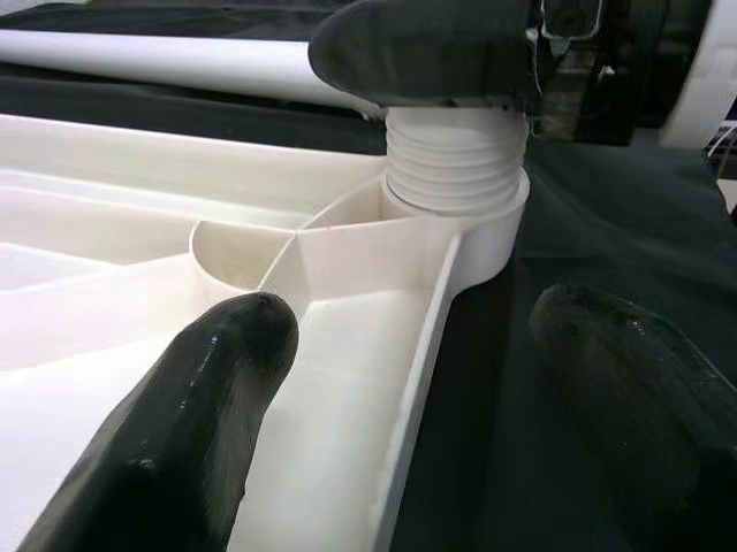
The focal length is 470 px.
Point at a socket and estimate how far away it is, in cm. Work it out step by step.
Pixel: (457, 174)
Opposite edges: (387, 161), (522, 161)
Span in pixels = 522 - 387 = 135 px
Real span ≈ 4.9 cm
Depth = focal length * real span / span in pixels = 470 * 4.9 / 135 = 17.1 cm
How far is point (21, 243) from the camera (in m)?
0.213
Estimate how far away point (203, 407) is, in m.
0.062
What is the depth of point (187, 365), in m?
0.067
